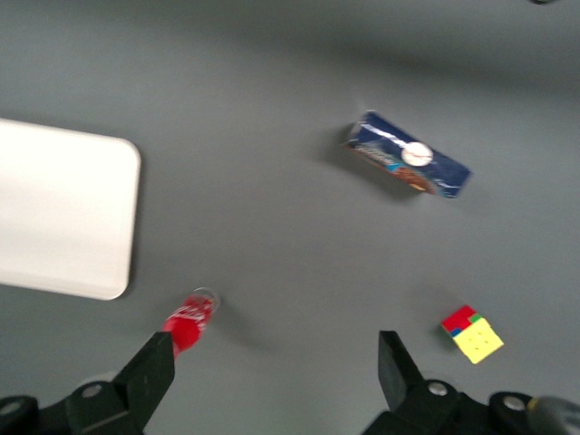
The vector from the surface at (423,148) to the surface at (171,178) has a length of 38.6 cm.
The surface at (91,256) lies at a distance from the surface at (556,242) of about 78.1 cm.
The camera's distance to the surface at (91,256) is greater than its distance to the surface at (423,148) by 14.8 cm.
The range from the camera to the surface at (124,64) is 54.5 cm.
